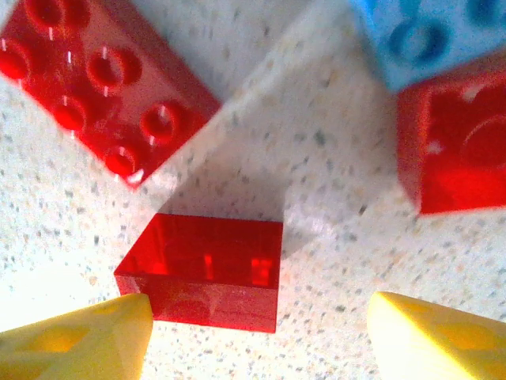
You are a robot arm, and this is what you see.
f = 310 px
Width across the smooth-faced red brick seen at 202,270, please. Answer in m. That'd be about 0.047m.
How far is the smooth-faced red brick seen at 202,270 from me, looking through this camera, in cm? The camera is 9.0cm from the smooth-faced red brick seen at 202,270.
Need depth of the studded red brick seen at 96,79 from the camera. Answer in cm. Close to 7.1cm.
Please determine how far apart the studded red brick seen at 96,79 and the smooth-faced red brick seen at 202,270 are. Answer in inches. approx 2.2in
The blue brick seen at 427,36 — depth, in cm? 6.2cm, roughly.
